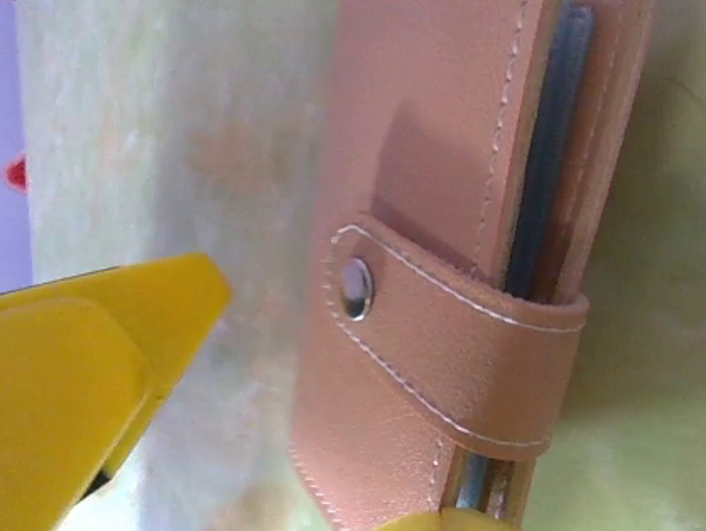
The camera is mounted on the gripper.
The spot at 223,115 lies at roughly 8.8 in from the camera.
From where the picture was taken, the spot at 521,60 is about 3.0 in away.
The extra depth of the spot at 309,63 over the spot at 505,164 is 3.8 in.
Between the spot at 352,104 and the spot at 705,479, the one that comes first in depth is the spot at 705,479.
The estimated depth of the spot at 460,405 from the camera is 3.3 in.
